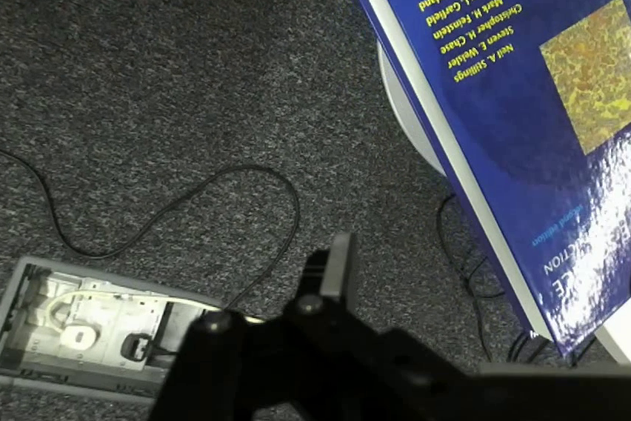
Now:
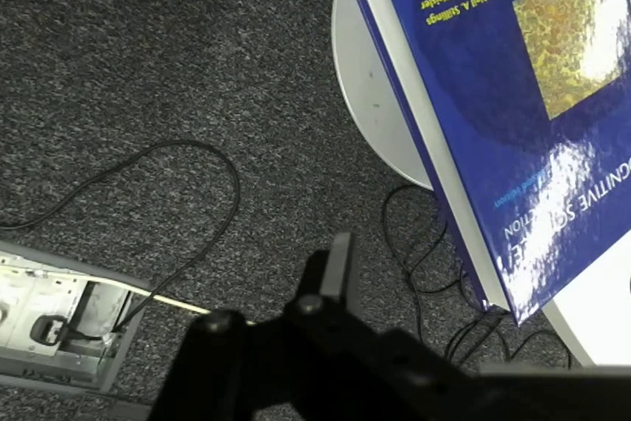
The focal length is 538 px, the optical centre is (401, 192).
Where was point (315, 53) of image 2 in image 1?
[363, 70]
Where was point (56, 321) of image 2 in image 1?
[142, 338]
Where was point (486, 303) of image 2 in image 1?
[533, 334]
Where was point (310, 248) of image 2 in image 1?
[369, 260]
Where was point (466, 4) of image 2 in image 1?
[493, 56]
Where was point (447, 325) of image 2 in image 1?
[509, 328]
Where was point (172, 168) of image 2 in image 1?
[237, 192]
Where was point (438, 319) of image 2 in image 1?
[499, 323]
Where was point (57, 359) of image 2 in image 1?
[145, 373]
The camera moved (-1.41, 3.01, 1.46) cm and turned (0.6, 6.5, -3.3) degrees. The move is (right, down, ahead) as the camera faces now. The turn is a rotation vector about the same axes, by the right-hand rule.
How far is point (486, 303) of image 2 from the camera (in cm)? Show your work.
Same point in image 1: (533, 334)
Lens distortion: small
Corrected for the turn = (533, 334) rotated by (-0.6, -6.5, 3.3) degrees = (462, 343)
Parallax in y = 343 - 303 = 40 px
Pixels from centre = 343 - 192 = 151 px
Depth = (focal length * move down - pixels from centre * move ahead) / parallax = (538 * 3.01 - 151 * 1.46) / 40 = (1619.38 - 220.46) / 40 = 1398.92 / 40 = 35.0 cm
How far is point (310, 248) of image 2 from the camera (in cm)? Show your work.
Same point in image 1: (369, 260)
Lens distortion: small
Corrected for the turn = (369, 260) rotated by (-0.6, -6.5, 3.3) degrees = (303, 263)
Parallax in y = 263 - 248 = 15 px
Pixels from centre = 263 - 192 = 71 px
Depth = (focal length * move down - pixels from centre * move ahead) / parallax = (538 * 3.01 - 71 * 1.46) / 15 = (1619.38 - 103.66) / 15 = 1515.72 / 15 = 101.0 cm
